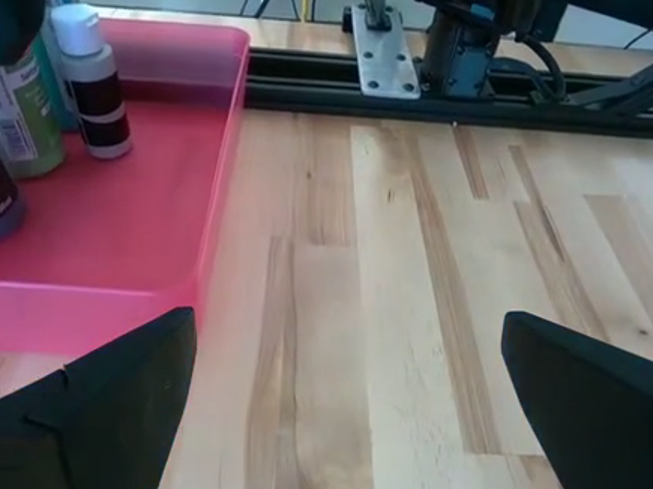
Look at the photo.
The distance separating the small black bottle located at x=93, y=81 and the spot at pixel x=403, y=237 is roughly 8.8 inches.
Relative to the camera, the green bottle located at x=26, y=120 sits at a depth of 11.4 inches.
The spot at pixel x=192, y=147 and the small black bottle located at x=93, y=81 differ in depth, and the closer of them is the small black bottle located at x=93, y=81.
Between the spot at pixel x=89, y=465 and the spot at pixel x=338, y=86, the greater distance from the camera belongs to the spot at pixel x=338, y=86.
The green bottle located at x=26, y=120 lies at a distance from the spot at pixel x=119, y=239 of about 3.6 inches.
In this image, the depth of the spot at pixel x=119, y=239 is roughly 11.7 inches.
